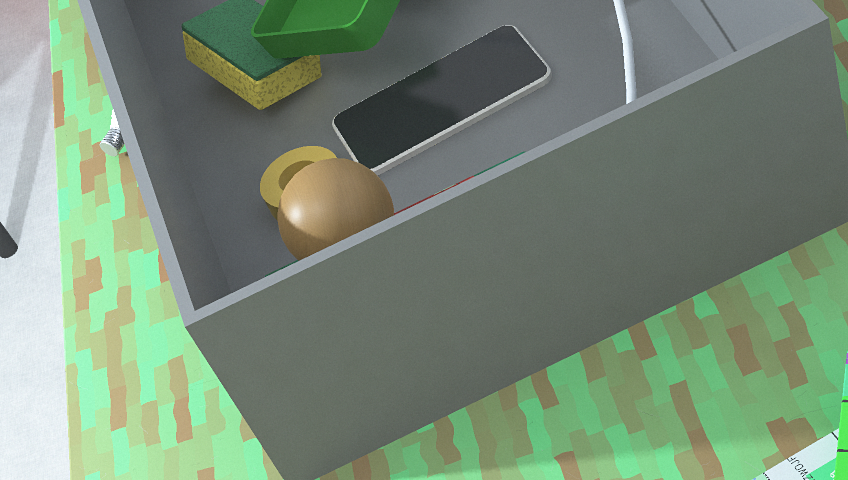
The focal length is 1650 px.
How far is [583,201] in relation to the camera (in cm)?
95.6

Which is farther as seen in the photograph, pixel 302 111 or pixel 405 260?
pixel 302 111

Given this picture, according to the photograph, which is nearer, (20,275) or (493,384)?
(493,384)

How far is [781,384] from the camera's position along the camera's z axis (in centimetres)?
98.1

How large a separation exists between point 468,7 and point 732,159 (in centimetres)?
37.7

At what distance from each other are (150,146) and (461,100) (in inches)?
9.55

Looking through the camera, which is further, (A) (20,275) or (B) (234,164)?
(A) (20,275)

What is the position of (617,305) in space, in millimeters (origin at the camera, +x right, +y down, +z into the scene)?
(120, 41, 1025)

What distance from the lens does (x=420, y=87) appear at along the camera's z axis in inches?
48.64

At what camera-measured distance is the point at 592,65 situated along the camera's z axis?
1208 mm

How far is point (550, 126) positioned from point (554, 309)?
0.21 m

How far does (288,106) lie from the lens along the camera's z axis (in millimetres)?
1279

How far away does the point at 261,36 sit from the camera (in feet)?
4.03

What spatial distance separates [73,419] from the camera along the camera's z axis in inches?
44.59

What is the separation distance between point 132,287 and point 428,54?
0.29 m

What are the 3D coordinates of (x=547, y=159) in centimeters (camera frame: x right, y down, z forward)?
(6.9, -4.5, 92.5)

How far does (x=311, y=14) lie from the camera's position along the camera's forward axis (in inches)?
49.30

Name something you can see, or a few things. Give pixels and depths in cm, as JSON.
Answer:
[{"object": "sponge", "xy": [243, 55], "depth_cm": 125.7}]
